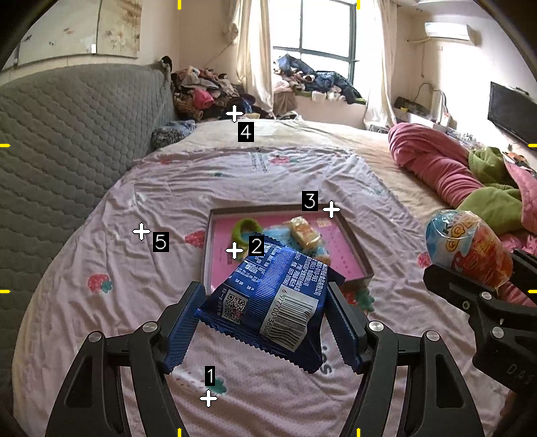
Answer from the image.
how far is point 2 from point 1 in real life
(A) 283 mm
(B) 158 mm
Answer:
A
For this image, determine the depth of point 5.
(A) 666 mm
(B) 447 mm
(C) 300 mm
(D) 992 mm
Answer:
B
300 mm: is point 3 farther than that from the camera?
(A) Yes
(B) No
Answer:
A
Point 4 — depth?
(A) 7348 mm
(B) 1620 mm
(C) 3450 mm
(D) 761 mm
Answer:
B
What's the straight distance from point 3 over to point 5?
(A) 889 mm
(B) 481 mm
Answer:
B
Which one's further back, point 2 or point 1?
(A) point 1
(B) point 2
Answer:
B
